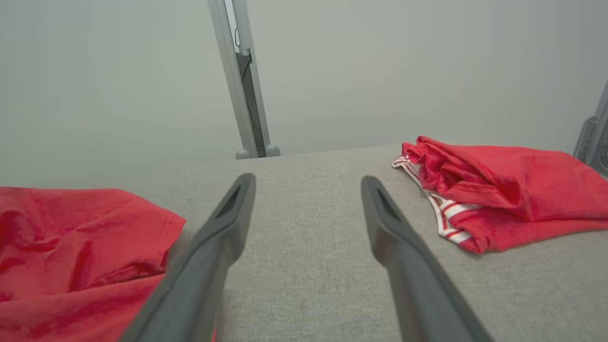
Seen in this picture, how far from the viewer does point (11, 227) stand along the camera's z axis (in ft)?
0.85

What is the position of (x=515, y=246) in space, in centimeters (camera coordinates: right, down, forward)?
(17.8, 6.4, 21.7)

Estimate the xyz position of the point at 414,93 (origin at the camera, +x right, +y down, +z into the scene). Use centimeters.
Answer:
(29.6, -20.7, 70.7)

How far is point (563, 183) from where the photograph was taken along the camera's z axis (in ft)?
0.81

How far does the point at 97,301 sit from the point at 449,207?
0.29 meters

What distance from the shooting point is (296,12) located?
2.023 ft

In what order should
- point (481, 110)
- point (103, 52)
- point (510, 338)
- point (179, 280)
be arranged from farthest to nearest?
point (481, 110) > point (103, 52) > point (510, 338) > point (179, 280)

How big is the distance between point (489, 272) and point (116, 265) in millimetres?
294

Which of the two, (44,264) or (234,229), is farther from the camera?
(44,264)

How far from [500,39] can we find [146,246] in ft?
2.77

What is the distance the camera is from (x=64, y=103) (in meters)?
0.69

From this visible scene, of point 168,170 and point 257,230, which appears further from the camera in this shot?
point 168,170

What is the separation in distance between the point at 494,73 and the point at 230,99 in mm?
698

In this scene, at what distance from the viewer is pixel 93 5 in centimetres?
59.0

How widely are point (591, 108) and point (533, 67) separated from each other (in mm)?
253

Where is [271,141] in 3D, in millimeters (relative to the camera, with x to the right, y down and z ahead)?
(-93, -86, 776)

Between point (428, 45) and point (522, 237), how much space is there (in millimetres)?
579

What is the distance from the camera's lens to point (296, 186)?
1.095ft

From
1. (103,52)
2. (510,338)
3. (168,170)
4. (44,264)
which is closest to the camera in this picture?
(510,338)

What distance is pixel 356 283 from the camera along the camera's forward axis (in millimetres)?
203

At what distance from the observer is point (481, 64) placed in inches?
26.34

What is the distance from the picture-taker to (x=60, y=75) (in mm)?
658

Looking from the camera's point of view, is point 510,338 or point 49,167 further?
point 49,167
